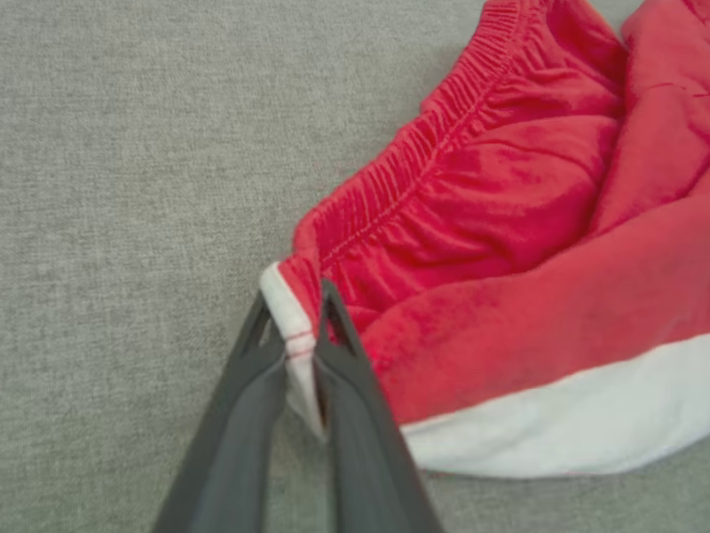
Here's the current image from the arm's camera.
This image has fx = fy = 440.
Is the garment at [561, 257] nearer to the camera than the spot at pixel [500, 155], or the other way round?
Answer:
The garment at [561, 257]
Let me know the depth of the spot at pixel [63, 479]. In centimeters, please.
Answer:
About 8.8 cm
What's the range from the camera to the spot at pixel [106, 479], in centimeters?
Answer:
About 9.2 cm
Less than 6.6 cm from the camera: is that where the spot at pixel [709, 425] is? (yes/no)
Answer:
No
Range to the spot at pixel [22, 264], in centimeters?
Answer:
About 10.2 cm
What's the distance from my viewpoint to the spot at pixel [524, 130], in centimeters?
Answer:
About 15.7 cm
